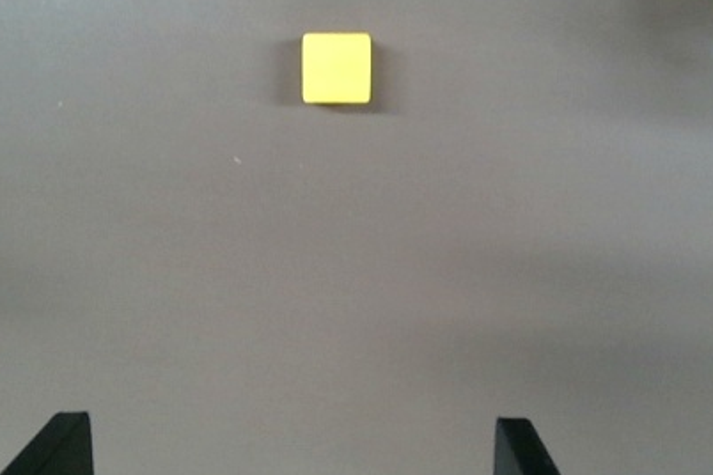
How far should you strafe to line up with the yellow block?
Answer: 0.6 cm right
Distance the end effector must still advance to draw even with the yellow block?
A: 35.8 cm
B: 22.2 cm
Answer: A
